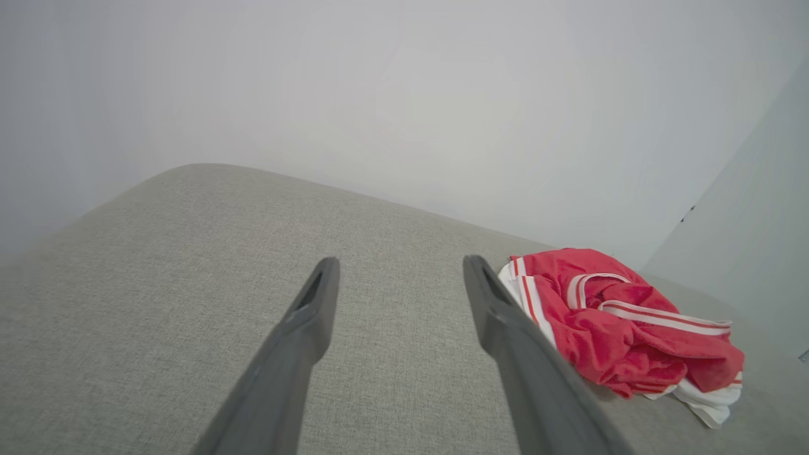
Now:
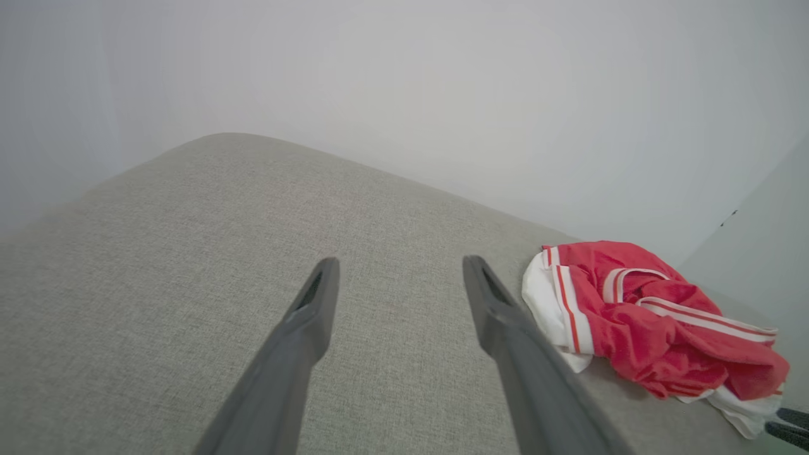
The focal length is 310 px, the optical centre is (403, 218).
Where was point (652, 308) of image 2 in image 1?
[614, 311]
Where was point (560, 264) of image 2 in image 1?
[525, 274]
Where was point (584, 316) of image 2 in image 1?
[548, 324]
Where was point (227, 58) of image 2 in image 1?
[193, 89]
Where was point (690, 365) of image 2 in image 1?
[651, 364]
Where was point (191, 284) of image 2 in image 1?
[159, 325]
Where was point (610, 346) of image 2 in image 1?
[574, 352]
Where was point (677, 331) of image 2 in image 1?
[635, 333]
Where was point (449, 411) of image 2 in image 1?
[422, 431]
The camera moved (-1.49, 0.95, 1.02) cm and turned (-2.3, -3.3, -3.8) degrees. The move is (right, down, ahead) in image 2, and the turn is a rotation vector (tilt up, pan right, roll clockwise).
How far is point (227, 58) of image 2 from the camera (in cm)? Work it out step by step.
In image 1: (193, 89)
Lens distortion: small
Corrected for the turn = (193, 89) rotated by (2.3, 3.3, 3.8) degrees = (224, 66)
Shift in y = 66 - 58 = 8 px, too small to triangulate
Depth ≈ 55.7 cm
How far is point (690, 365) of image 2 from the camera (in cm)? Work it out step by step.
In image 1: (651, 364)
Lens distortion: too large to triangulate
Depth ≈ 24.0 cm
